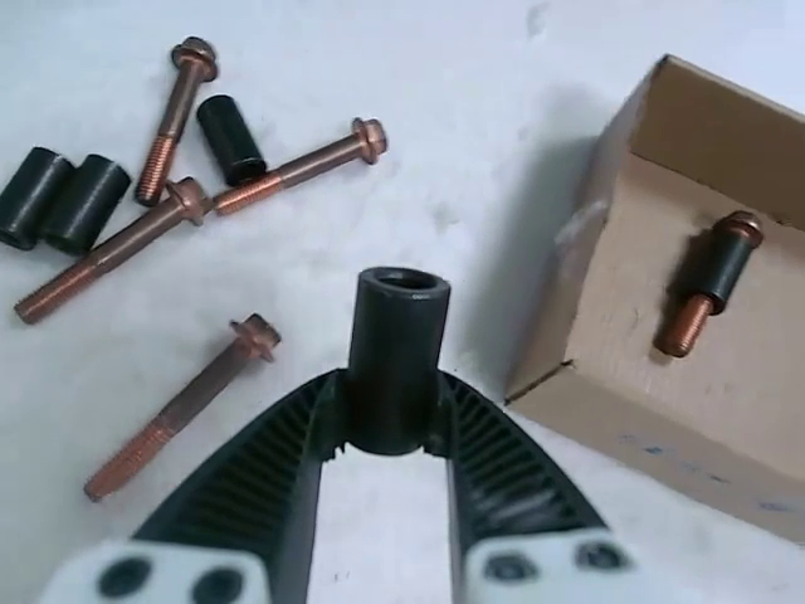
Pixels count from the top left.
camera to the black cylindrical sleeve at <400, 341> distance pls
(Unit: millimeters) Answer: The black cylindrical sleeve at <400, 341> sits about 111 millimeters away.
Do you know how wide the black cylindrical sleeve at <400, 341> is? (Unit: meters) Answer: Around 0.018 meters, I'd say.
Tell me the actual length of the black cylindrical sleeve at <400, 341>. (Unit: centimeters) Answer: I'd say 4.0 centimeters.
